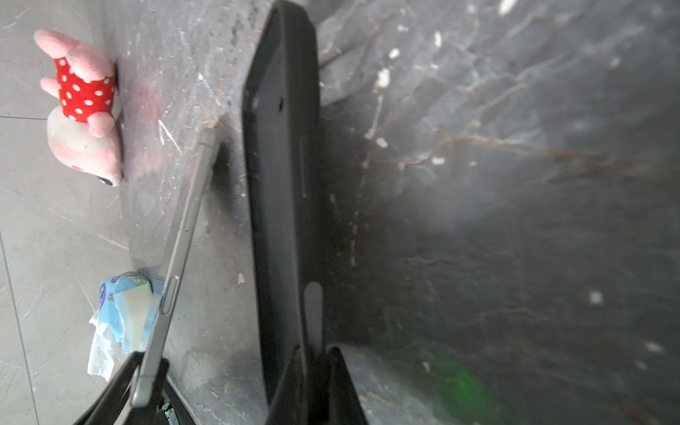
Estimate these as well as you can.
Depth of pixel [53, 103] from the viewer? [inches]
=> 19.0
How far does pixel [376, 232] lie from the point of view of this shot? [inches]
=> 4.1
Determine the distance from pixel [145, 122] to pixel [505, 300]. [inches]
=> 14.7
